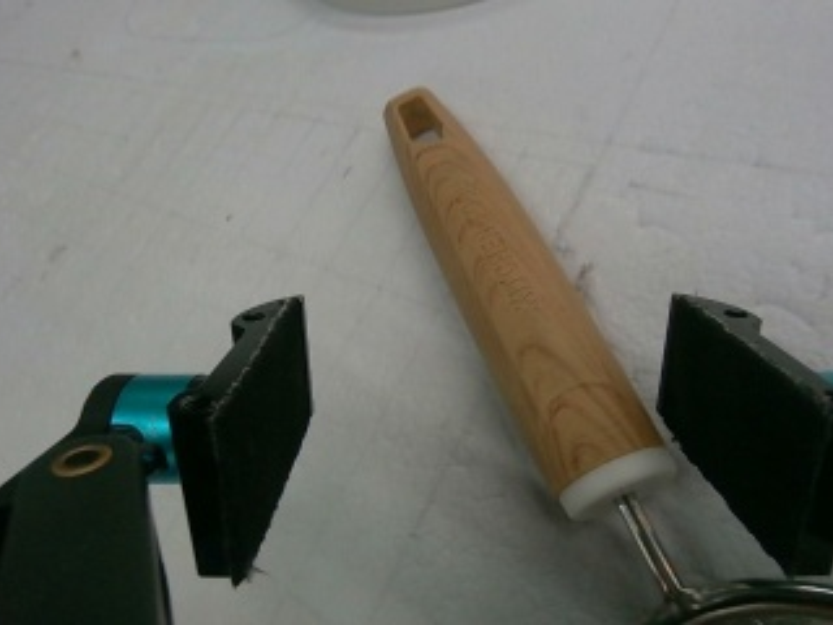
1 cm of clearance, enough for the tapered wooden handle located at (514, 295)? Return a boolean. False
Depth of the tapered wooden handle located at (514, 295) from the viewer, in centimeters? 12 cm.
